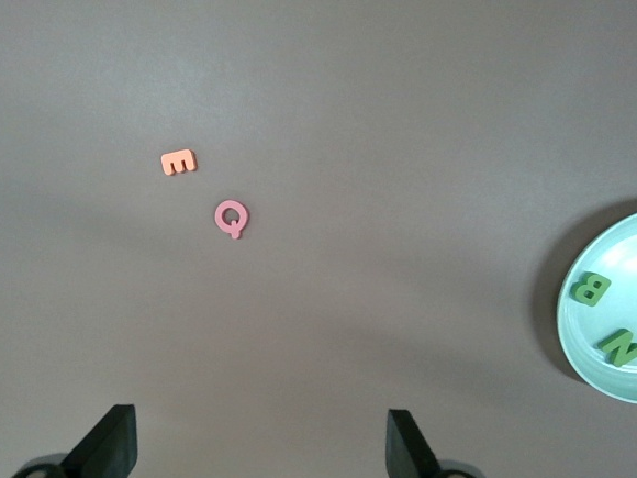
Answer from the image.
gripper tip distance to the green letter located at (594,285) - 0.400 meters
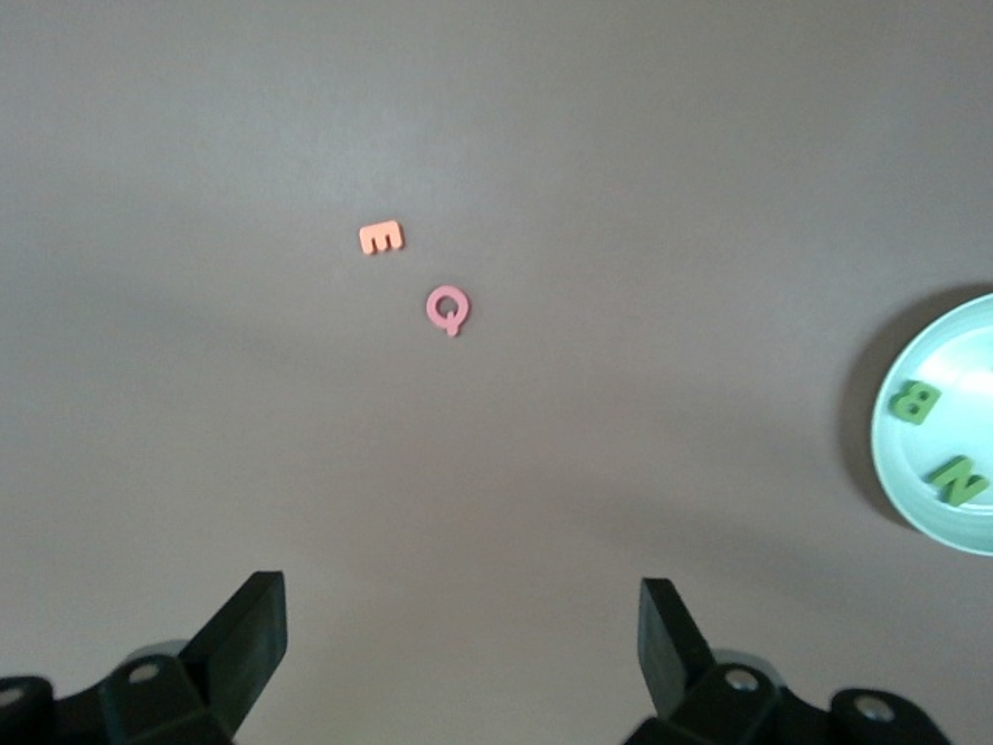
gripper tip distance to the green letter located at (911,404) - 0.428 meters
